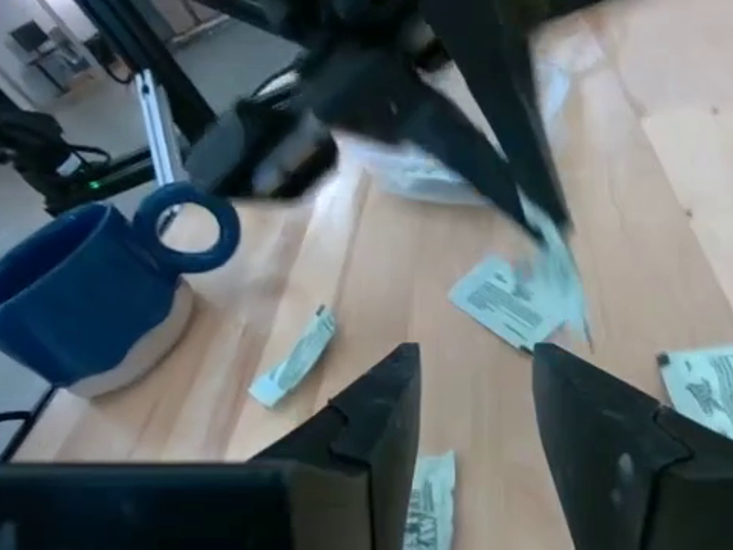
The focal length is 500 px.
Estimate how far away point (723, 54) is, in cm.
30.7
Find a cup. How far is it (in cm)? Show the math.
Pixel: (80, 304)
Opposite edges: (36, 372), (148, 196)
Apparent size = √((148 − 36)² + (372 − 196)²) = 209 px
Physical size ≈ 12.5 cm
Distance from the camera = focal length × physical size / apparent size = 500 × 12.5 / 209 = 29.9 cm
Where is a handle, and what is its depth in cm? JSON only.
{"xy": [177, 193], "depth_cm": 31.5}
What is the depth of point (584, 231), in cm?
24.9
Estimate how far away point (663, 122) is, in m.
0.283
